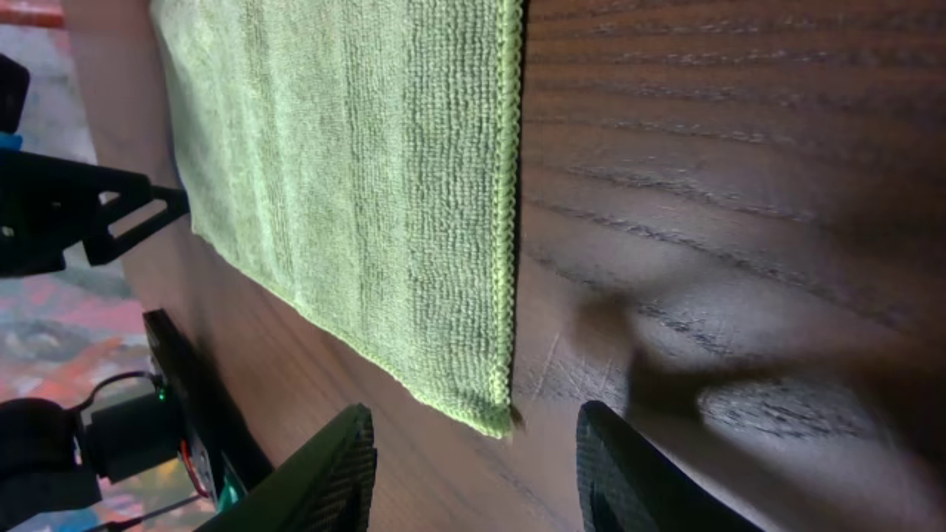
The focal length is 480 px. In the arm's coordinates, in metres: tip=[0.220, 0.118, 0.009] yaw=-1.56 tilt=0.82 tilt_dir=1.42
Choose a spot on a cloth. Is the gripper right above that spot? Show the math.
Cloth: at (343, 96)
Where the gripper would land: (548, 391)
Offset right in the picture ≈ -0.085 m
Offset up in the picture ≈ 0.066 m
Picture right, in the arm's axes = (cos(yaw), sin(yaw)) = (cos(-1.56), sin(-1.56)) = (0.011, -1.000)
Picture up, in the arm's axes = (-sin(yaw), cos(yaw)) = (1.000, 0.011)
Move = offset right * picture right + offset up * picture up = -0.085 * (0.011, -1.000) + 0.066 * (1.000, 0.011) = (0.065, 0.086) m
New position = tip + move = (0.220, 0.118) + (0.065, 0.086) = (0.285, 0.204) m
Distance to move = sqrt(0.065^2 + 0.086^2) = 0.108 m
Lined up (within 0.02 m)? 0.108 >= 0.02, so no
